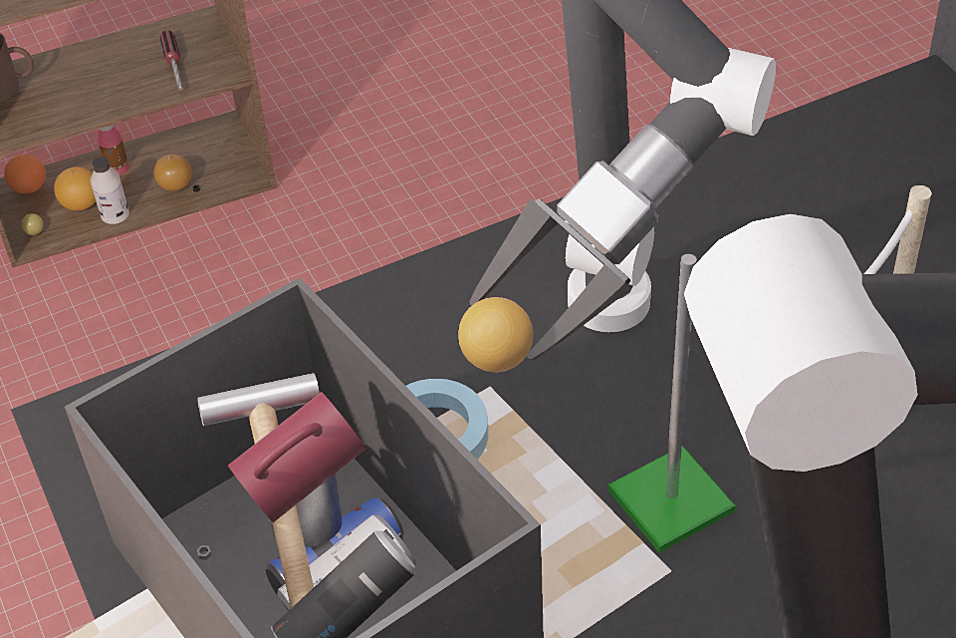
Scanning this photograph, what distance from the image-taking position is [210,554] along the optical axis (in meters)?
1.67

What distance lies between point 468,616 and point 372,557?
101mm

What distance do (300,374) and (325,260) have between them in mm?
1314

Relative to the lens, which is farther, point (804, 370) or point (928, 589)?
point (928, 589)

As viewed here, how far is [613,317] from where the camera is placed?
1.83 metres

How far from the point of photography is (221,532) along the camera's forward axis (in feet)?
5.53

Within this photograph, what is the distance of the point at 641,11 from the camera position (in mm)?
1445

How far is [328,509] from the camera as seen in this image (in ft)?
5.21

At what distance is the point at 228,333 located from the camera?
5.238 feet

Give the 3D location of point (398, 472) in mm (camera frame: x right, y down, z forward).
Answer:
(-79, 152, 1641)

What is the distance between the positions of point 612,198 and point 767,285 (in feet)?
1.99

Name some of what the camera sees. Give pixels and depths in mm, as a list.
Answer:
- mug [297, 457]: 1484 mm

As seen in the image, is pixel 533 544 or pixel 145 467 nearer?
pixel 533 544

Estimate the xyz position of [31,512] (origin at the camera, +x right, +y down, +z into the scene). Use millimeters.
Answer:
(-718, 311, 2649)

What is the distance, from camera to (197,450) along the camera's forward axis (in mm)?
1672

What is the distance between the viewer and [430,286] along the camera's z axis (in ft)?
6.27

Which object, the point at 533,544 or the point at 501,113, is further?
the point at 501,113

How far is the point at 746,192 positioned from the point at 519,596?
721mm
